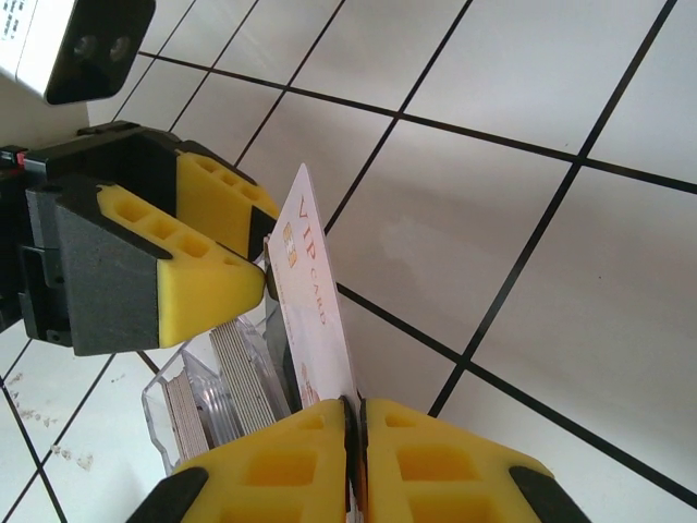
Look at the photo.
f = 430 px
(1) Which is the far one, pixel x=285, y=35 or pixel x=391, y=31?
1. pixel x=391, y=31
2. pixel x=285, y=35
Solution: 2
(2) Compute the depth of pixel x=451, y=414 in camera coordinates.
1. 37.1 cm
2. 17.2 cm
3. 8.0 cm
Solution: 2
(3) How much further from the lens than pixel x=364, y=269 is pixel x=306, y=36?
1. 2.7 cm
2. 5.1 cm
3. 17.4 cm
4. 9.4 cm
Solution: 4
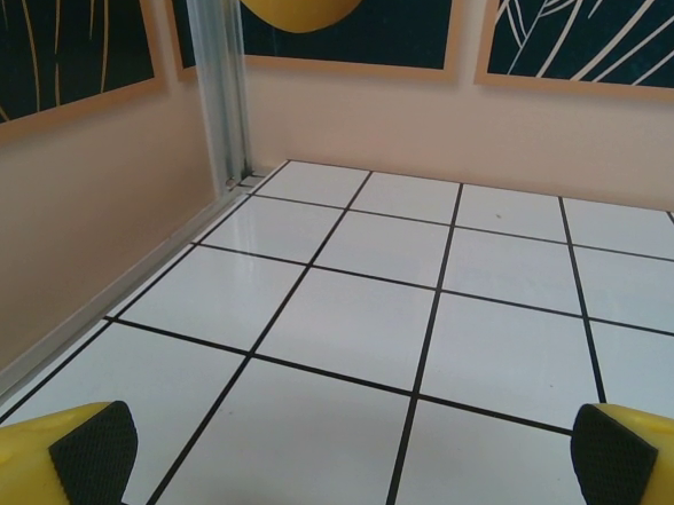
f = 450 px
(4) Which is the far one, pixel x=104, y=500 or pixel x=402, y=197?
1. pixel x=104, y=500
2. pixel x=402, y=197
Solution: 2
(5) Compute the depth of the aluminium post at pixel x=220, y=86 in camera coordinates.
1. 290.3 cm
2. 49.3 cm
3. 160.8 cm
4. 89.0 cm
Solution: 2
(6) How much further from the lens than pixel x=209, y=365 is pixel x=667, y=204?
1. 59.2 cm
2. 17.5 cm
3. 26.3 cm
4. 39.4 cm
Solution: 2
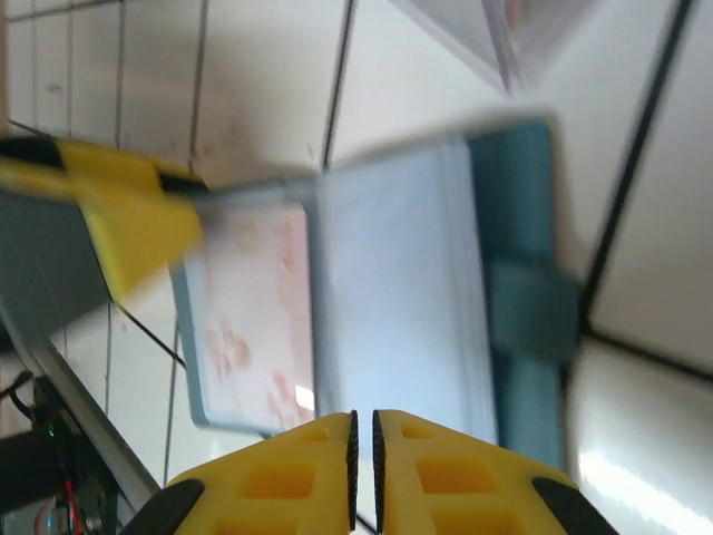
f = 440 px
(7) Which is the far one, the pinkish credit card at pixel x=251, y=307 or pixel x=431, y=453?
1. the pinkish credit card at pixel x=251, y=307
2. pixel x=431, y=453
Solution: 1
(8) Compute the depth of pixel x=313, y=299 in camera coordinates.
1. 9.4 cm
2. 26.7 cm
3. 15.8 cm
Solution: 3
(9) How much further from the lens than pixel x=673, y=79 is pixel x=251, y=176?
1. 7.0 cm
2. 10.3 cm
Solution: 2
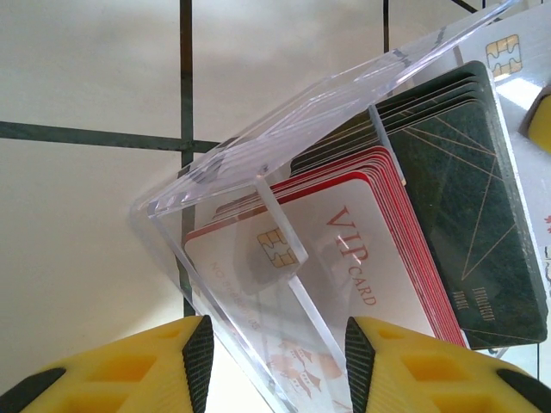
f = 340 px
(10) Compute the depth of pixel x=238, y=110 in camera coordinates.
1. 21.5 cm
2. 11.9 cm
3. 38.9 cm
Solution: 2
